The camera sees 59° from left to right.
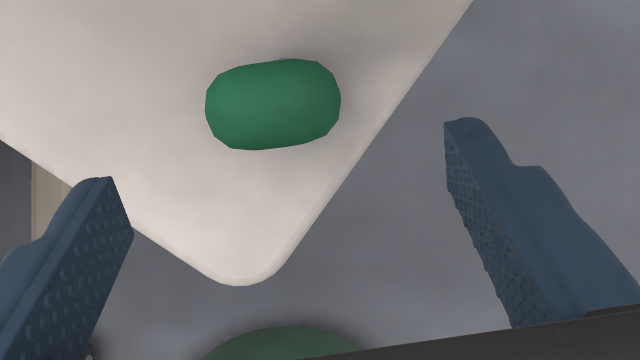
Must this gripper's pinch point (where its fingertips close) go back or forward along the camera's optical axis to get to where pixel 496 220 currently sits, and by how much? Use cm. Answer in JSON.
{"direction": "back", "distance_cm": 4.5}

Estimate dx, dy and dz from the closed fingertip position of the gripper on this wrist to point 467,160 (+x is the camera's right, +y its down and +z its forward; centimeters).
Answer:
(4.3, -0.4, -2.7)

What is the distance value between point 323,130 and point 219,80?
37 millimetres

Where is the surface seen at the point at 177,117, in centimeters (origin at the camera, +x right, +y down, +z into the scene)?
(-7.3, -3.2, 28.8)

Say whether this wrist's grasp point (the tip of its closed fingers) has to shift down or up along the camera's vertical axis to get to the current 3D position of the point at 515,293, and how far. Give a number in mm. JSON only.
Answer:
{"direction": "down", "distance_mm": 20}

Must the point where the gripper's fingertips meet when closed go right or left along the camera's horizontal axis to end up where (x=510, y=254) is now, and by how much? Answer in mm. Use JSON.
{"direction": "right", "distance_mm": 44}

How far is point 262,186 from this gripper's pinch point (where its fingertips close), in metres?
0.142

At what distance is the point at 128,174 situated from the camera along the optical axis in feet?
0.963

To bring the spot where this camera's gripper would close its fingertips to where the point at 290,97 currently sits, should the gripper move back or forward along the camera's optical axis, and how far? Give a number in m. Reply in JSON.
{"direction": "forward", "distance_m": 0.020}

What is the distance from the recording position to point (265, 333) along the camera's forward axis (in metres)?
1.102

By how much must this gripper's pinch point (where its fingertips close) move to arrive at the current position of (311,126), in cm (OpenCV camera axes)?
(0.7, -1.7, 2.5)

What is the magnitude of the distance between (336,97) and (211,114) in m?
0.041

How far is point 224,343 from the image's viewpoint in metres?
1.130

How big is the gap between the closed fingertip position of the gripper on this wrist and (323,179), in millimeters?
140

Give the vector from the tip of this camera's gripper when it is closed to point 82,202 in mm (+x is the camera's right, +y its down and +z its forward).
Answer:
(-48, 5, -15)

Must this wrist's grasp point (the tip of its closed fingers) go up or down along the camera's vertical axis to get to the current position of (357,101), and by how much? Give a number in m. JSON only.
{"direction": "up", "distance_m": 0.040}

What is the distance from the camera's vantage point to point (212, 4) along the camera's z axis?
27.9cm

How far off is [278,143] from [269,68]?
2.4 centimetres

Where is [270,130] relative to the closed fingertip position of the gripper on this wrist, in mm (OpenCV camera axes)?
(-5, -15, 22)

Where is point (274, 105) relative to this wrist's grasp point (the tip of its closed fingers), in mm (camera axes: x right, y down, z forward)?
(-4, -23, 19)
